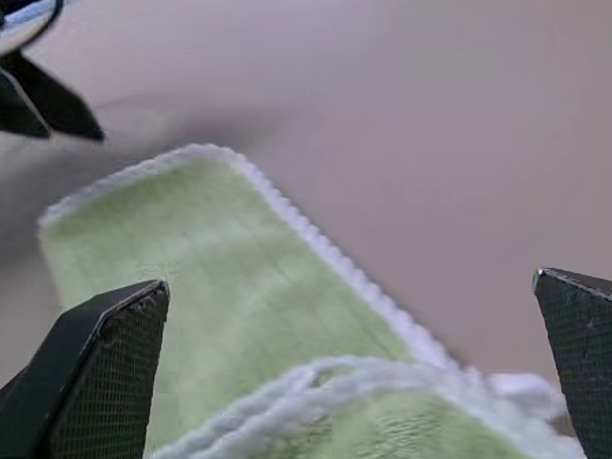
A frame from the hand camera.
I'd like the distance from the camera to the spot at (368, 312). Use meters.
0.203 meters

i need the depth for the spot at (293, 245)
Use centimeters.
24.2 centimeters

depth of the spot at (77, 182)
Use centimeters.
32.2 centimeters

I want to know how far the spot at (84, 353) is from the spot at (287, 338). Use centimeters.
13.7 centimeters

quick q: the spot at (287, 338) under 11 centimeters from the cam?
No

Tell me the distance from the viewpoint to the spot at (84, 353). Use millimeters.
67 millimeters

